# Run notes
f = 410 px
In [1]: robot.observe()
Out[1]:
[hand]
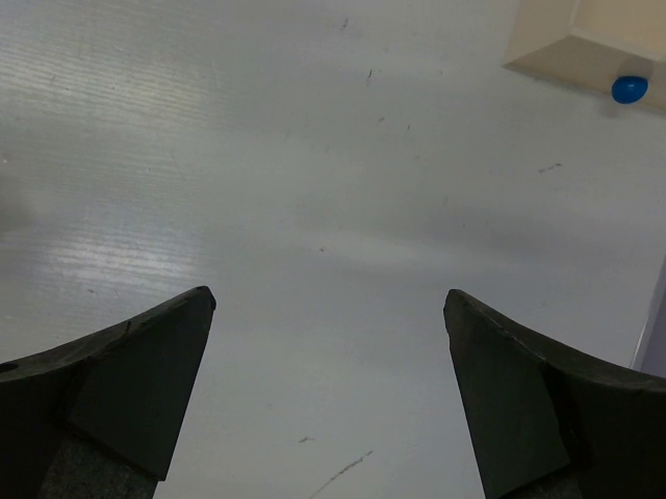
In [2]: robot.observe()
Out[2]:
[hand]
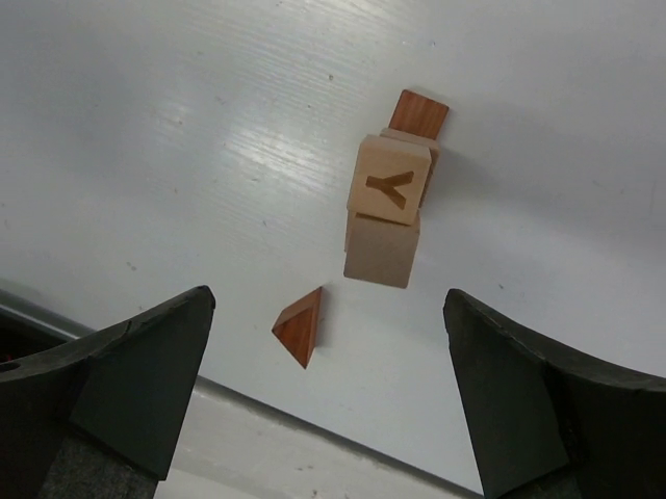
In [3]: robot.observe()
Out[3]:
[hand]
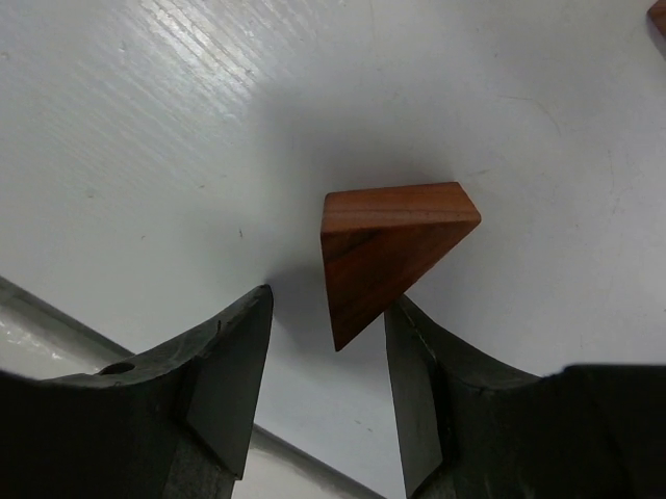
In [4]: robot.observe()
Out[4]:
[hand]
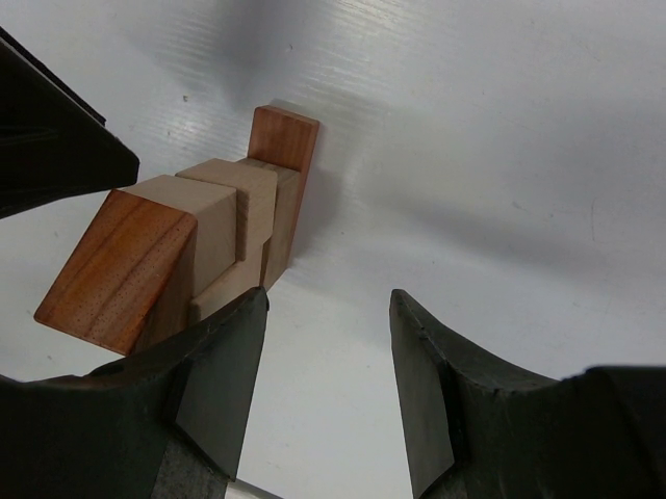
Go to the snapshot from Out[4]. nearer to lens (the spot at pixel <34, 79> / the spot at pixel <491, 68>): the spot at pixel <34, 79>
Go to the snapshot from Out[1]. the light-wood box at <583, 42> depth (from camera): 22 cm
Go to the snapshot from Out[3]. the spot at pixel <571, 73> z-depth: 11 cm
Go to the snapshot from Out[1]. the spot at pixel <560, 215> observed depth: 31 cm
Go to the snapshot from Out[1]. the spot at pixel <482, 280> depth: 32 cm
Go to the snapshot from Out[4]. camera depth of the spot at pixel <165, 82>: 22 cm
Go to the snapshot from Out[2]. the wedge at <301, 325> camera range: 30 cm
